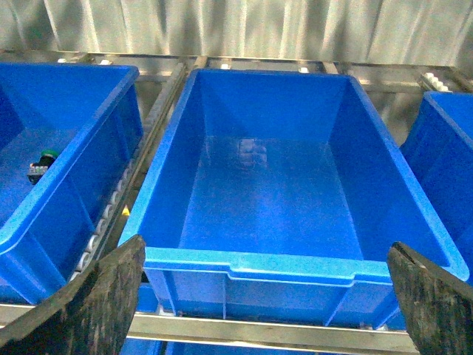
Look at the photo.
What translation, sideways and vertical only, points the jaws at the box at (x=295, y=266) in cm? 5.0 centimetres right and 14.7 centimetres down in the gripper's frame.
Depth reading at the box in cm? It's about 28.9 centimetres away.
